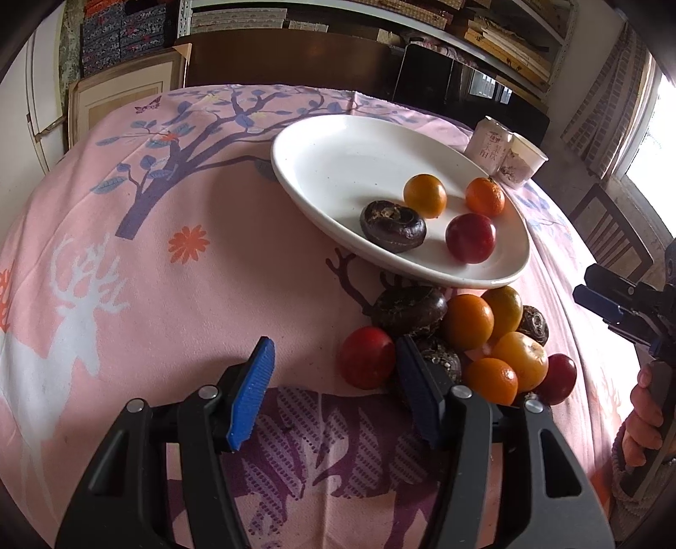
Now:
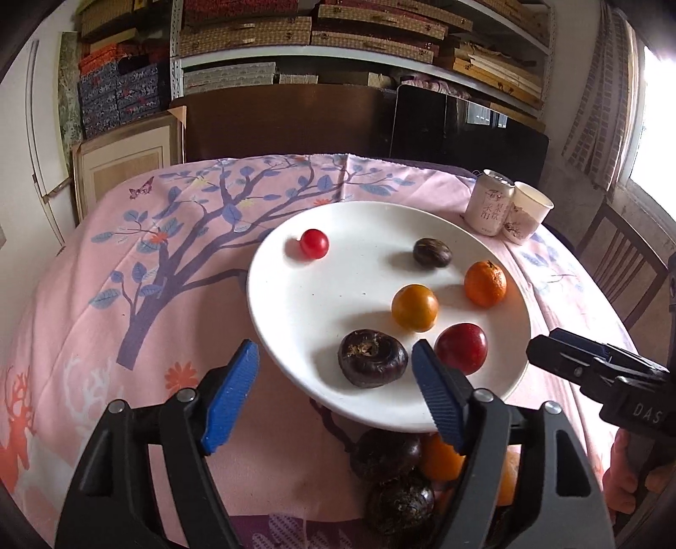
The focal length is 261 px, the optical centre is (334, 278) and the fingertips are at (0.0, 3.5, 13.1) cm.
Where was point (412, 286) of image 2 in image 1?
[424, 175]
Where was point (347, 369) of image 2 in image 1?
[372, 232]
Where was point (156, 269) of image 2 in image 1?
[166, 158]
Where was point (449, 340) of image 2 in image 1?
[460, 224]
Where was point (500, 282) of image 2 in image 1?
[500, 196]
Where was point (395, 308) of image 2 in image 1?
[407, 193]
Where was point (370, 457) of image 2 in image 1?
[397, 304]
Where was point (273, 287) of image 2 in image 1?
[291, 165]
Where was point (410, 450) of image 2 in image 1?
[437, 303]
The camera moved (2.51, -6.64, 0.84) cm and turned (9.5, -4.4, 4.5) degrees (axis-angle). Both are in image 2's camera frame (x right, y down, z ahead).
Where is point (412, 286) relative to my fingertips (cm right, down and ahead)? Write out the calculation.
In image 1: (424, 175)
Lens distortion: too large to triangulate
Depth by eye ≈ 19.3 cm
Right of the camera ≈ 6.0 cm
Down from the camera ≈ 0.7 cm
From the fingertips = (right, down, depth) - fingertips = (6.0, 0.7, 19.3) - (0.0, 3.5, 13.1) = (6.0, -2.8, 6.2) cm
Is that point where the fingertips would close? no
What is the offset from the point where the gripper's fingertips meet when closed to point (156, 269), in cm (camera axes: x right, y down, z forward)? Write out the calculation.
In image 1: (166, 158)
Lens distortion: too large to triangulate
Depth by eye ≈ 23.7 cm
Right of the camera ≈ -19.5 cm
Down from the camera ≈ -1.0 cm
From the fingertips = (right, down, depth) - fingertips = (-19.5, -1.0, 23.7) - (0.0, 3.5, 13.1) = (-19.5, -4.5, 10.6) cm
Is that point where the fingertips would close? no
